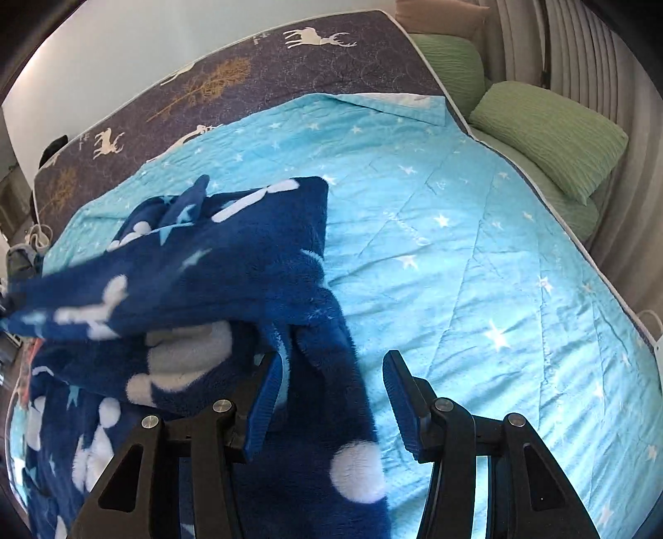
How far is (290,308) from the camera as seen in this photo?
0.409 feet

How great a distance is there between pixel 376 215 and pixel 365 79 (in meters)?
0.581

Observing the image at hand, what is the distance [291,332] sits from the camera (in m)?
0.127

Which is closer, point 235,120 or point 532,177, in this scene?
point 532,177

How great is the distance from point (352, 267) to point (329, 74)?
0.674m

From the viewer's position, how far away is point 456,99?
568mm

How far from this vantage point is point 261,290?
0.123 meters

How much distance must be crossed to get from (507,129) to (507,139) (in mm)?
41

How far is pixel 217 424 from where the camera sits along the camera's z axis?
0.062m

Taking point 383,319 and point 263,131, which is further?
point 263,131

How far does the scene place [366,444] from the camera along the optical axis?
3.75 inches

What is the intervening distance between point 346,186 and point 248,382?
274mm

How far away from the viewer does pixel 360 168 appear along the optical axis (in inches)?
12.91

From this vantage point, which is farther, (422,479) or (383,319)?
(383,319)

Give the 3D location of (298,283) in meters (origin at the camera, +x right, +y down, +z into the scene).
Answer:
(-0.018, -0.005, 0.131)

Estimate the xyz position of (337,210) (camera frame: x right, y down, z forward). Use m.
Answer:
(0.005, -0.088, 0.265)

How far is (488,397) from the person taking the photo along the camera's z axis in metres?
0.118

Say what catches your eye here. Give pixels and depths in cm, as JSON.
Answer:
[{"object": "turquoise star quilt", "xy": [456, 249], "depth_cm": 21.4}]
